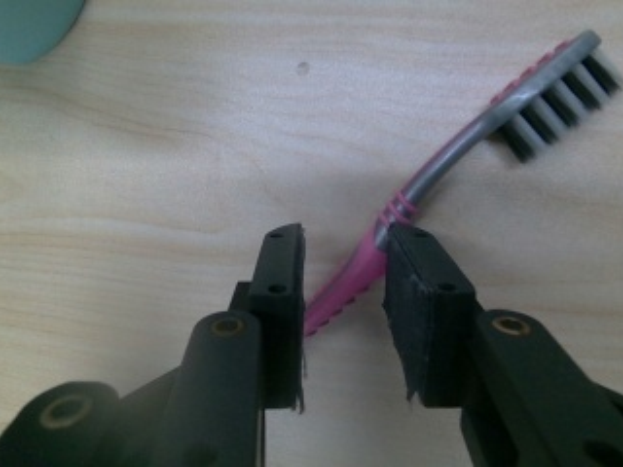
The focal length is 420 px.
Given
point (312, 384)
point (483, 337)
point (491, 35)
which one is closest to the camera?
point (483, 337)

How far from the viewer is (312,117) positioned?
11.9 cm

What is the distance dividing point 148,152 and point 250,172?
0.033m

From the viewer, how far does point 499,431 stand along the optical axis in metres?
0.066

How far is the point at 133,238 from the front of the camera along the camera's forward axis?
13.4cm

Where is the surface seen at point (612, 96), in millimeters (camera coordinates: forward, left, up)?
(105, -75, 34)

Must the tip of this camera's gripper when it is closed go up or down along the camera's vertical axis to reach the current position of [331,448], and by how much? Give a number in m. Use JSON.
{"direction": "down", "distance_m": 0.060}

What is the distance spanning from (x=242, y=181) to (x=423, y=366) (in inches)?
2.91

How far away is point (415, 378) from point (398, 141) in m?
0.063

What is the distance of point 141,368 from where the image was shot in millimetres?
139

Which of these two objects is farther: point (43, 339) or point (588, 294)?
point (43, 339)

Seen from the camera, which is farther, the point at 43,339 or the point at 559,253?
the point at 43,339

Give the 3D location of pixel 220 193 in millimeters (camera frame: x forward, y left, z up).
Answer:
(127, 27, 12)

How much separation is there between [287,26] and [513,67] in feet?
0.200

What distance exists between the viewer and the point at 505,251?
114 millimetres

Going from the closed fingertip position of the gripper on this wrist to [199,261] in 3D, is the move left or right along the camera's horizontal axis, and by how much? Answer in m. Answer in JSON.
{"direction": "left", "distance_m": 0.043}

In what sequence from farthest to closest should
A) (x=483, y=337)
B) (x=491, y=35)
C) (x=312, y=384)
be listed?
1. (x=312, y=384)
2. (x=491, y=35)
3. (x=483, y=337)

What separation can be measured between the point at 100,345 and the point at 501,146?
13.8cm

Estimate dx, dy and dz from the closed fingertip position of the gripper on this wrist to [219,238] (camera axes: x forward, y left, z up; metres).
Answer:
(0.016, 0.036, 0.005)

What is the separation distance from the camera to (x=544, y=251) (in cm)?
11.3

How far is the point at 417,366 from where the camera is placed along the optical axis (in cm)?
8.0

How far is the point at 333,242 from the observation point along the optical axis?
0.122 meters

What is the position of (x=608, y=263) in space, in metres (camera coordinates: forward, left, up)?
(0.110, -0.077, -0.008)

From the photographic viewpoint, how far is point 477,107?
4.38 inches

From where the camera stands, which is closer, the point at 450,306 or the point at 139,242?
the point at 450,306

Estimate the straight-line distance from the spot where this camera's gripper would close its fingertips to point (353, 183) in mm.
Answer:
22
